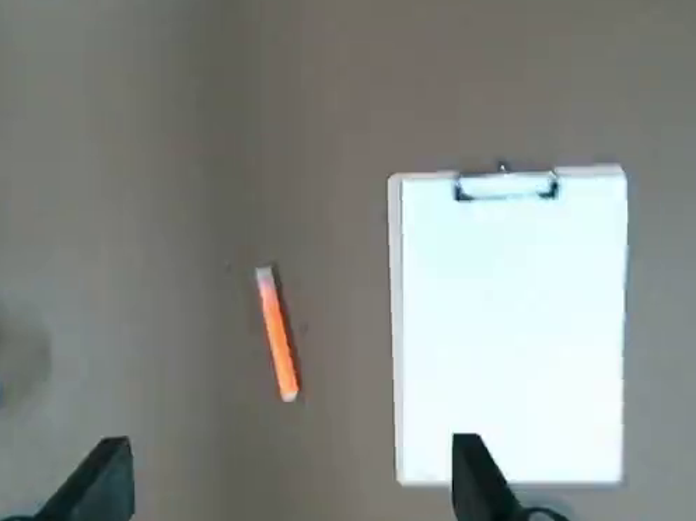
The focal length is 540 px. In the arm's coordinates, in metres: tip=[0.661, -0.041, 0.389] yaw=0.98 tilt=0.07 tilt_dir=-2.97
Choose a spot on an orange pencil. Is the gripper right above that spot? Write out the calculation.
Orange pencil: at (273, 315)
Spot straight below the gripper: (339, 280)
Gap right in the image ≈ -0.065 m
Gap up in the image ≈ -0.035 m
Image right, in the arm's axes = (cos(yaw), sin(yaw)) = (cos(0.98), sin(0.98)) = (0.557, 0.830)
Image up, in the arm's axes = (-sin(yaw), cos(yaw)) = (-0.830, 0.557)
Move = gap right * image right + gap up * image up = -0.065 * (0.557, 0.830) + (-0.035) * (-0.830, 0.557) = (-0.007, -0.073) m
Goal = tip + move = (0.661, -0.041) + (-0.007, -0.073) = (0.654, -0.114) m
Length of the move = sqrt((-0.007)^2 + (-0.073)^2) = 0.073 m
Lined up (within 0.02 m)? 0.073 >= 0.02, so no
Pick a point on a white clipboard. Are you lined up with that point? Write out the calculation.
White clipboard: at (510, 259)
Spot straight below the gripper: (339, 280)
Gap right in the image ≈ 0.162 m
Gap up in the image ≈ 0.020 m
Image right, in the arm's axes = (cos(yaw), sin(yaw)) = (cos(0.98), sin(0.98)) = (0.557, 0.830)
Image up, in the arm's axes = (-sin(yaw), cos(yaw)) = (-0.830, 0.557)
Move = gap right * image right + gap up * image up = 0.162 * (0.557, 0.830) + 0.020 * (-0.830, 0.557) = (0.074, 0.146) m
Goal = tip + move = (0.661, -0.041) + (0.074, 0.146) = (0.735, 0.105) m
Length of the move = sqrt(0.074^2 + 0.146^2) = 0.164 m
Lined up (within 0.02 m)? 0.164 >= 0.02, so no
